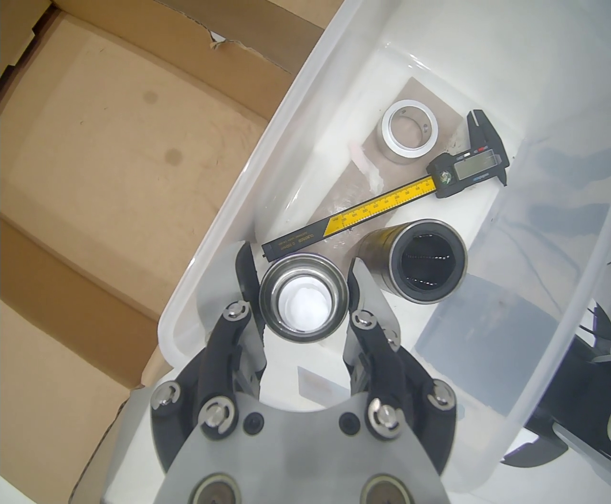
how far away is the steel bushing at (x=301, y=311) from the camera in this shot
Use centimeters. 11.2
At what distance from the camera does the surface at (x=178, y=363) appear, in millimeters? 104
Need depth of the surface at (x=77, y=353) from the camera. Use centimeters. 13.5
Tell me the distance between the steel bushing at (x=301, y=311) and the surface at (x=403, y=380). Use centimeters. 5.3
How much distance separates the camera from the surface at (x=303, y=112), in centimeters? 11.4
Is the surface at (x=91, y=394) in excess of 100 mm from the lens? Yes.
